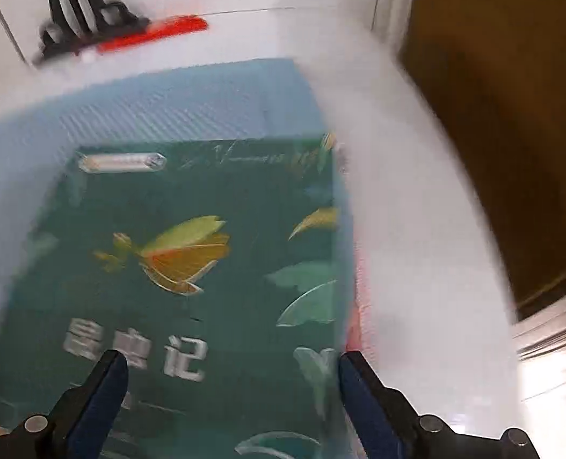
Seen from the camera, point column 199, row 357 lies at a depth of 12.2 centimeters.
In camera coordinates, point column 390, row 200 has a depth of 18.8 centimeters.
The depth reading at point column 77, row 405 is 6.7 centimeters.
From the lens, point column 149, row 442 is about 10.1 centimeters away.
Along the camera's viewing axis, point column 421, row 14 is 34.2 centimeters out.
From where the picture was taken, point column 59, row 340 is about 12.1 centimeters away.
